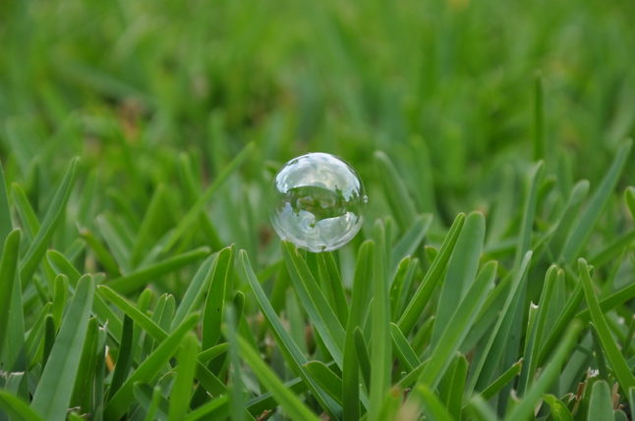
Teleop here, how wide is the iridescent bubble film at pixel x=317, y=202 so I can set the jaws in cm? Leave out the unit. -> 3.0
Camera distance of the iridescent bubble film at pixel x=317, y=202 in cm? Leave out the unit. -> 40.7
